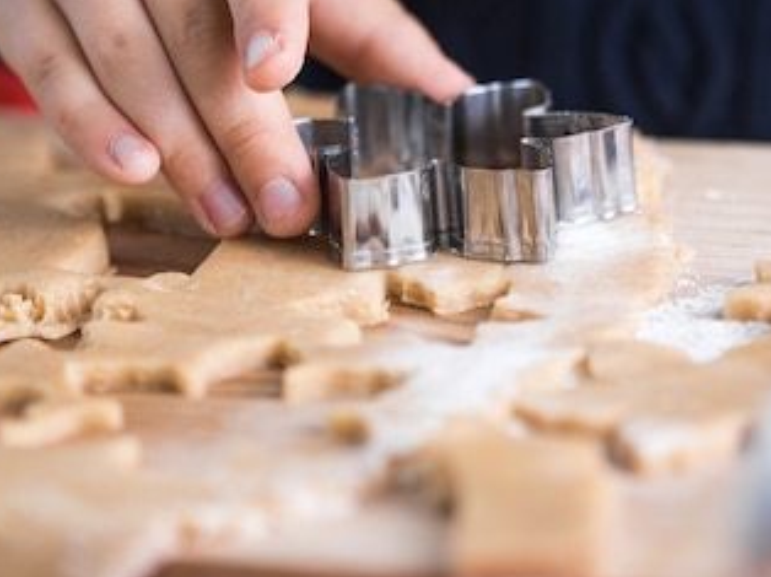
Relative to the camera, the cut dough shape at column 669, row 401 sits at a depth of 54.1 cm.
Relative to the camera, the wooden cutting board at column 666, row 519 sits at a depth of 50.7 cm.
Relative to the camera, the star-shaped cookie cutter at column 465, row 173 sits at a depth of 64.1 cm.
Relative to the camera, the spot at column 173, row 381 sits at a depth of 57.9 cm.
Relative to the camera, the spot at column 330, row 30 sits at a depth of 72.1 cm.
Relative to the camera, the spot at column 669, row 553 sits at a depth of 49.7 cm.
